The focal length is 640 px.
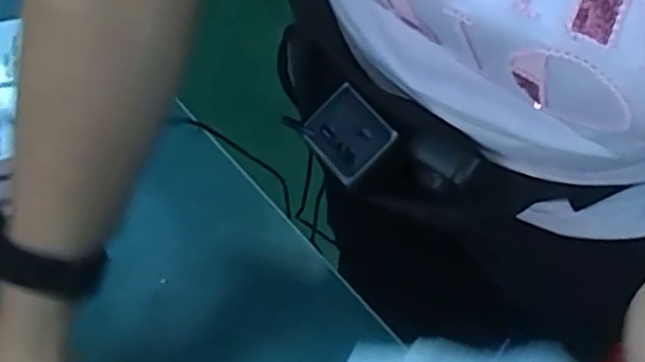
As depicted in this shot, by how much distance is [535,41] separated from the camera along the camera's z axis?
197mm

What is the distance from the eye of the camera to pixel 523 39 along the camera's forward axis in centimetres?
20.0

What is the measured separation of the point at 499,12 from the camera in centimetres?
19.8

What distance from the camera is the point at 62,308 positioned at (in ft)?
1.279

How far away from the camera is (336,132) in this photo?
40.7cm

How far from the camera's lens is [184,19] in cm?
37.5

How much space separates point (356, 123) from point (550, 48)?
213 millimetres

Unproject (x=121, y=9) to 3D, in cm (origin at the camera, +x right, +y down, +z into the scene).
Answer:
(-9.5, -8.5, 35.2)

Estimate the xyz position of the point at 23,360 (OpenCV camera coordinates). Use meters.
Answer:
(-0.163, 0.103, 0.393)

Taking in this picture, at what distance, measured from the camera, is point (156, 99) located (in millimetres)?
391

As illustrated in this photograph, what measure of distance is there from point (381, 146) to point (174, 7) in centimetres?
13.5

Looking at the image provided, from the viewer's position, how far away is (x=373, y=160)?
398mm

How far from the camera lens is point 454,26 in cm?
21.8

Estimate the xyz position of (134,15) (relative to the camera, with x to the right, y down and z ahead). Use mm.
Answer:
(-90, -83, 354)
